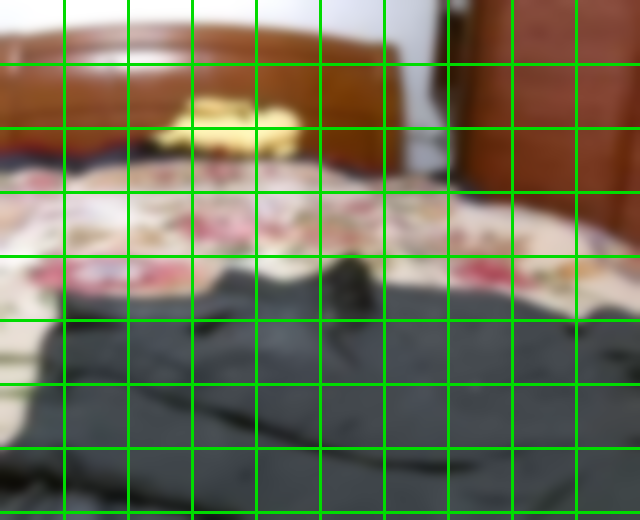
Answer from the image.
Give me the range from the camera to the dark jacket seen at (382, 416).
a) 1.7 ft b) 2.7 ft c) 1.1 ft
c
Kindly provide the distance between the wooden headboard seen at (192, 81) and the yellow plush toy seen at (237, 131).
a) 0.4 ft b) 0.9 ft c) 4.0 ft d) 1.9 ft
b
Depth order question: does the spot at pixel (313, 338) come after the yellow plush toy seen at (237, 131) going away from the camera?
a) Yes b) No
b
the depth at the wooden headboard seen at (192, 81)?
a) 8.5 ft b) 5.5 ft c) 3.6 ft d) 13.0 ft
b
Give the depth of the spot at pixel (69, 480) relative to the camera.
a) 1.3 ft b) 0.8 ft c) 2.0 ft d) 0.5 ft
b
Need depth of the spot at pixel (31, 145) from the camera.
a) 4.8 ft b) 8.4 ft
a
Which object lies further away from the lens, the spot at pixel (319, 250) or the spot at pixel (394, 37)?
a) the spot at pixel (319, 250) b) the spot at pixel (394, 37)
b
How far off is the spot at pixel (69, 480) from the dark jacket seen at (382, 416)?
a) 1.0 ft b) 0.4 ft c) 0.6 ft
c
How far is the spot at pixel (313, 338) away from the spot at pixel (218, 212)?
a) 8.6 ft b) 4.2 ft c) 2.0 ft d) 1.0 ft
c
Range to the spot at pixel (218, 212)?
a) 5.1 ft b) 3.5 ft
b
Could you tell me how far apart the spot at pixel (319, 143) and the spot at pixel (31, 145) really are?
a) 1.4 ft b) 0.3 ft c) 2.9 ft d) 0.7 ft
c
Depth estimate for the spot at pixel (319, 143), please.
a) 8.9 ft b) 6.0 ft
b
